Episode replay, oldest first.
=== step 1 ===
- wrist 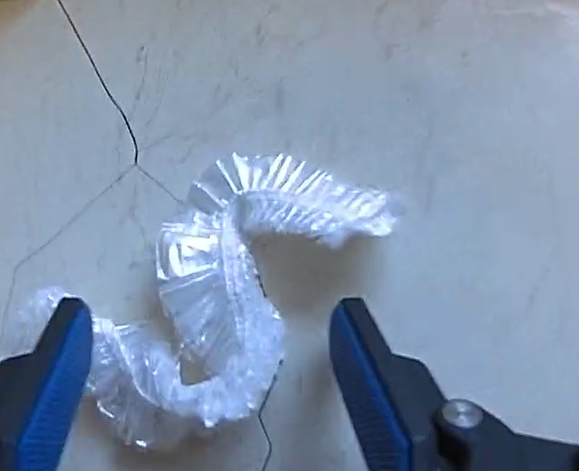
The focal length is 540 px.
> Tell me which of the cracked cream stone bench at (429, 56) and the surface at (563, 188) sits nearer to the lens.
the surface at (563, 188)
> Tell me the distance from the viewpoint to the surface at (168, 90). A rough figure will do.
approx. 17 cm
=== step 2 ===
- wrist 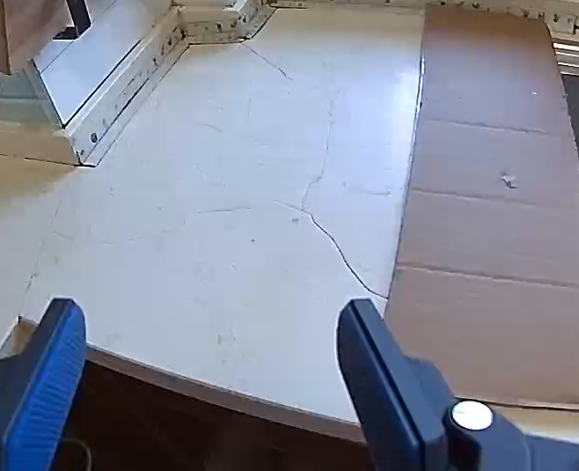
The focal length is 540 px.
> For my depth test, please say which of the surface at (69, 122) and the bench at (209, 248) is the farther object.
the surface at (69, 122)
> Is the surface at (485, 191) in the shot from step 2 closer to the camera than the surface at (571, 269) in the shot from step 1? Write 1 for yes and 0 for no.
0
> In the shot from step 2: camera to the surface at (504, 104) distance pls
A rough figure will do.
approx. 51 cm
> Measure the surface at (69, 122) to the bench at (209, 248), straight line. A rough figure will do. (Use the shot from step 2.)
approx. 22 cm
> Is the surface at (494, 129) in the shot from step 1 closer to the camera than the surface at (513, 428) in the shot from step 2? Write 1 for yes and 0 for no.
0
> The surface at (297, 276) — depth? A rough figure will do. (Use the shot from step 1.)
approx. 14 cm
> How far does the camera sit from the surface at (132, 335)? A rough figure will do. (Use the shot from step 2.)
approx. 40 cm
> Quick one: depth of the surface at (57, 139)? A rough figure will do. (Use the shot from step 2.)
approx. 52 cm
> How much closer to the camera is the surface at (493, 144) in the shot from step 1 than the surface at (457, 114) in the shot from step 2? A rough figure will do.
37 cm
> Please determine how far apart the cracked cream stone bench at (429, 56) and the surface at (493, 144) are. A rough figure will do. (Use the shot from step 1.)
approx. 4 cm
